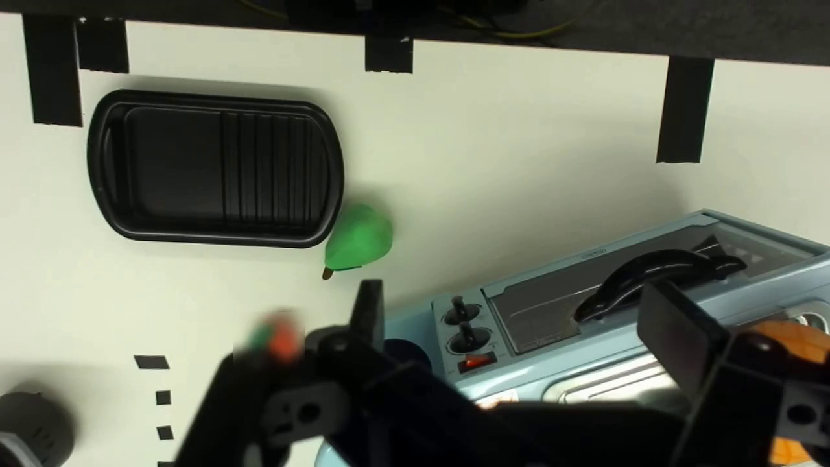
1. Find the distance between the red switch at (476,361) and the camera.
[A] 590 millimetres
[B] 380 millimetres
[C] 245 millimetres
[D] 157 millimetres
B
2. How far is the red switch at (476,361) away from the black pan at (176,165)?
[A] 97 millimetres
[B] 375 millimetres
[C] 737 millimetres
[D] 191 millimetres
B
3. For the green pear at (359,240), is its width over 140 millimetres?
[A] Yes
[B] No
B
4. For the green pear at (359,240) and the black door handle at (655,261), which is farther from the camera?
[A] the green pear
[B] the black door handle
A
